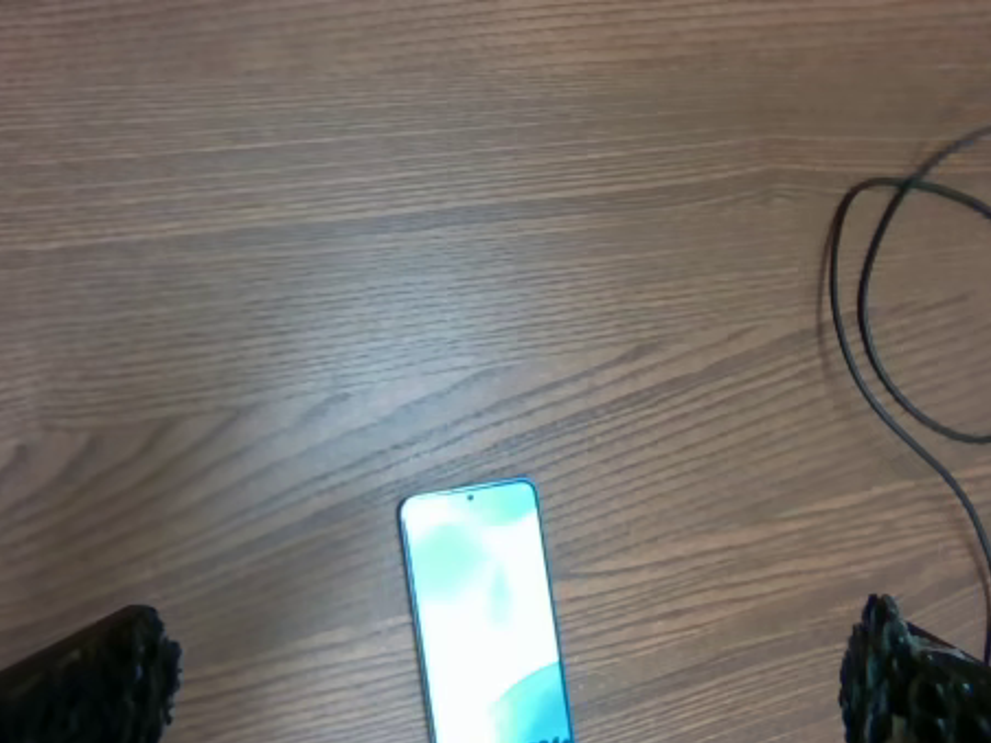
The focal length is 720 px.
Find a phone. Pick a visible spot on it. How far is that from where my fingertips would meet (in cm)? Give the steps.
Where the fingertips would meet: pixel (511, 647), depth ≈ 9.5 cm
Phone: pixel (470, 527), depth ≈ 37.9 cm
Forward = object depth - fingertip depth = 37.9 - 9.5 = 28.4 cm
Right of the fingertips ≈ -2.5 cm
Down from the fingertips ≈ 3.6 cm
Distance = √(forward² + right² + down²) = √(28.4² + (-2.5)² + 3.6²) = 28.7 cm
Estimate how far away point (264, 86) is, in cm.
37.7
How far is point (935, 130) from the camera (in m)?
0.53
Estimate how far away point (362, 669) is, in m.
0.36
